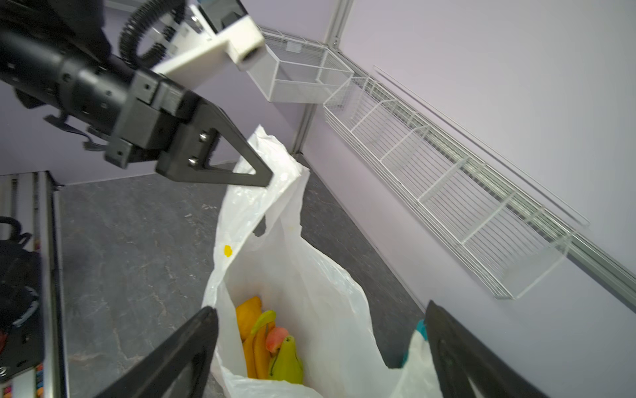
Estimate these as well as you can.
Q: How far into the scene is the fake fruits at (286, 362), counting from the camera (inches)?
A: 15.0 inches
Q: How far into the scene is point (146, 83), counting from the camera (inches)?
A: 5.7 inches
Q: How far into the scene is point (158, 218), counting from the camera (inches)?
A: 22.0 inches
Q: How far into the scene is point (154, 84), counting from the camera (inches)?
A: 5.8 inches
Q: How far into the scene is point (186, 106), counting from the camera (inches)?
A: 6.5 inches
